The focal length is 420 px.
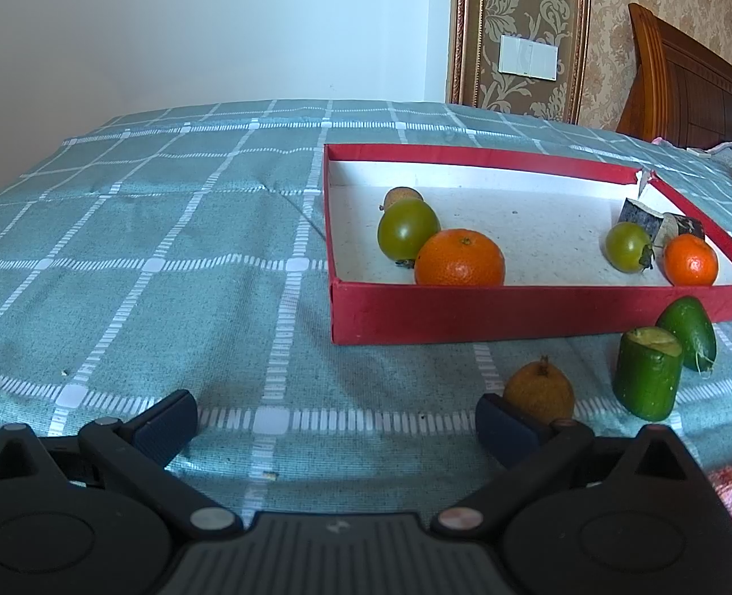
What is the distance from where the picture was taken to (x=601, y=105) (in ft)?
3.326

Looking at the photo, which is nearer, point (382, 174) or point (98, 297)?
point (98, 297)

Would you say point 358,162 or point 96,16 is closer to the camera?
point 358,162

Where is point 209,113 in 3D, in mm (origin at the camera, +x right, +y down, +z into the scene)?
(-230, -276, 559)

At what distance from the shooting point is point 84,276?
218mm

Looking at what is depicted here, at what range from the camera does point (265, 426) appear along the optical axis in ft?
0.486

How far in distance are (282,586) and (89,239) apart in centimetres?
28.9

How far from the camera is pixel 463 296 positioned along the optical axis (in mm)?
171

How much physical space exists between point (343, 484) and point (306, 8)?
0.878 m

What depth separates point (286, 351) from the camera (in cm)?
18.2

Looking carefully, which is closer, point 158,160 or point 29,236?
point 29,236

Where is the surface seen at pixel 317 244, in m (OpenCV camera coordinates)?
(-0.029, -0.032, 0.255)

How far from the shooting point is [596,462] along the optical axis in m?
0.085

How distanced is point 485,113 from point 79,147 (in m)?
0.601

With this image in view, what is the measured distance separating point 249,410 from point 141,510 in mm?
98

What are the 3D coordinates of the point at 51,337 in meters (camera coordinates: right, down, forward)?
(-0.161, 0.021, 0.173)

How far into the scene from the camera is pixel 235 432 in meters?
0.144

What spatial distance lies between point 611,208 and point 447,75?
0.607 metres

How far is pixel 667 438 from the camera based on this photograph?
7.8 cm

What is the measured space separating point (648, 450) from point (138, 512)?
10.6 cm

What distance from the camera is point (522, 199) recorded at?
1.066ft

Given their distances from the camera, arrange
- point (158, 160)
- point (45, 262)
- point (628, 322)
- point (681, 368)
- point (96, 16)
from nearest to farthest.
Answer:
point (681, 368)
point (628, 322)
point (45, 262)
point (158, 160)
point (96, 16)

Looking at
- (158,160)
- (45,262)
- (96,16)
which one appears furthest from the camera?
(96,16)
